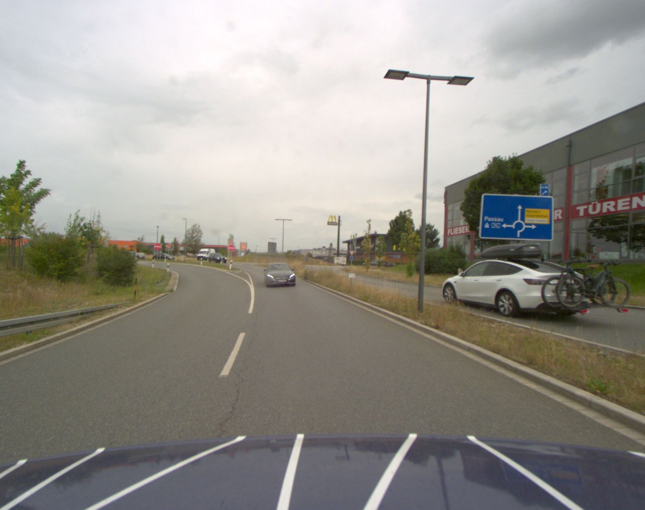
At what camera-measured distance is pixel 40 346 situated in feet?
21.1

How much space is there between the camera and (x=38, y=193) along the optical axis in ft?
65.6

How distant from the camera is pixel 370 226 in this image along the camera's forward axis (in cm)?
3872

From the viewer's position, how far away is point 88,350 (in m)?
6.41

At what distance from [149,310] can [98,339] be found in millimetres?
4621

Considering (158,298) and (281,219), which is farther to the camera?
(281,219)

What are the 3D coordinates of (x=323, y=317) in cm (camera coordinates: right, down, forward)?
(-2, 188, 998)

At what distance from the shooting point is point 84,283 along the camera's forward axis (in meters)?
17.4

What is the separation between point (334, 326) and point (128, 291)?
1414cm

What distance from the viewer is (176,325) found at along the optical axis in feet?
29.1

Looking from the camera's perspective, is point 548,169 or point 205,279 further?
point 548,169

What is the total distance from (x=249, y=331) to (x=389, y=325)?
11.5ft

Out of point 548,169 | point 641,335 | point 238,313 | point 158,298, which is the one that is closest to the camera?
point 641,335

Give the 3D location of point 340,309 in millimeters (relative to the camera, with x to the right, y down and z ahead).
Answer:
(540, 1847, 11107)

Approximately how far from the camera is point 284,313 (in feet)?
35.2

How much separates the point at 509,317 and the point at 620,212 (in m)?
22.4

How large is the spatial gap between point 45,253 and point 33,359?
41.9 ft

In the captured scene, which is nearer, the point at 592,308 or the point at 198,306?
the point at 592,308

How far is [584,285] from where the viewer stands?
7806mm

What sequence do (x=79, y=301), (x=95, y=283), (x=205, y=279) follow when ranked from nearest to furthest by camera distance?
(x=79, y=301) → (x=95, y=283) → (x=205, y=279)

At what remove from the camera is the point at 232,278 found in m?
28.7

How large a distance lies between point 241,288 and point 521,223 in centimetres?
1589

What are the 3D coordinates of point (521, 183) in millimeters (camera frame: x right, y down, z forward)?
(15244, -5458, 27122)
